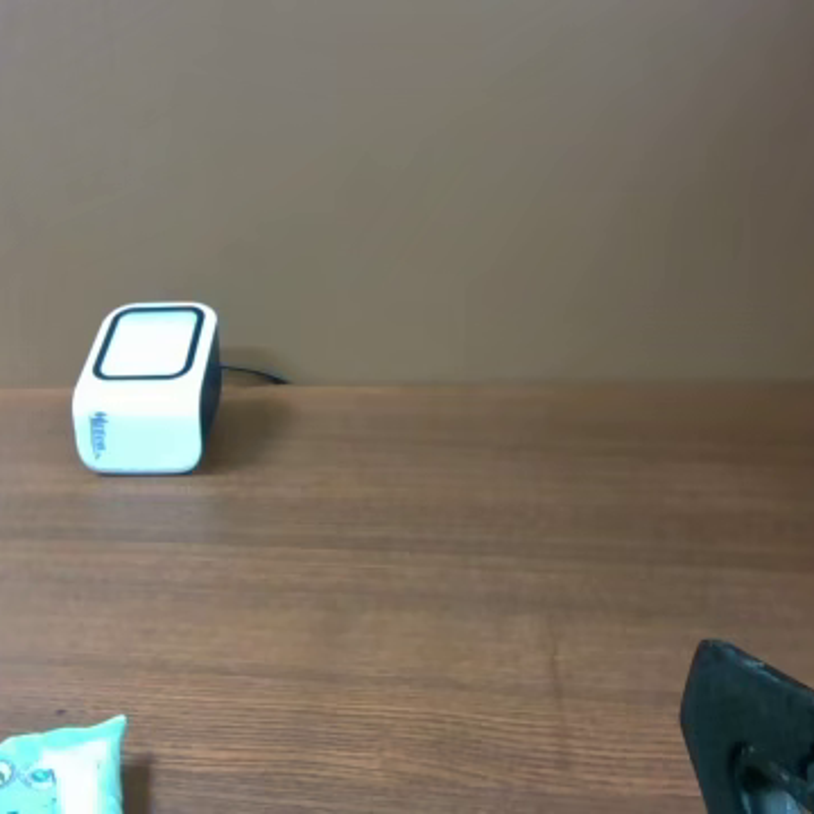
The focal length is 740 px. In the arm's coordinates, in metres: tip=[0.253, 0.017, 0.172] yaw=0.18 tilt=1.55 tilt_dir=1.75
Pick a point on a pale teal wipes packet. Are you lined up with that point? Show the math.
Pale teal wipes packet: pixel (48, 772)
Where the gripper would land, going straight down: below the image
Gap right in the image: about -0.110 m
Gap up in the image: about 0.114 m
Image right, in the arm's axes = (cos(yaw), sin(yaw)) = (cos(0.18), sin(0.18)) = (0.984, 0.179)
Image up, in the arm's axes = (-sin(yaw), cos(yaw)) = (-0.179, 0.984)
Move = gap right * image right + gap up * image up = -0.110 * (0.984, 0.179) + 0.114 * (-0.179, 0.984) = (-0.129, 0.092) m
New position = tip + move = (0.253, 0.017) + (-0.129, 0.092) = (0.124, 0.109) m
Distance to move = sqrt((-0.129)^2 + 0.092^2) = 0.158 m
Lined up (within 0.02 m)? 0.158 >= 0.02, so no
